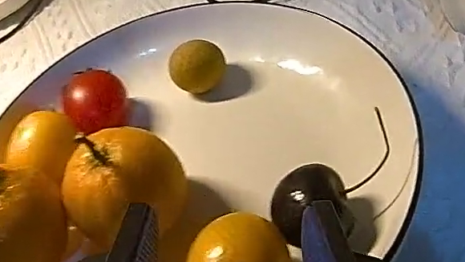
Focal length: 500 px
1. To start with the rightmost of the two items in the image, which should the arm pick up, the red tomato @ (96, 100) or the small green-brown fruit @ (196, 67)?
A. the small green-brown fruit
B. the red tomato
A
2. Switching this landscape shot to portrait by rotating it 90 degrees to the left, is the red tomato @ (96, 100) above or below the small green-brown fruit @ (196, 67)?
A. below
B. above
A
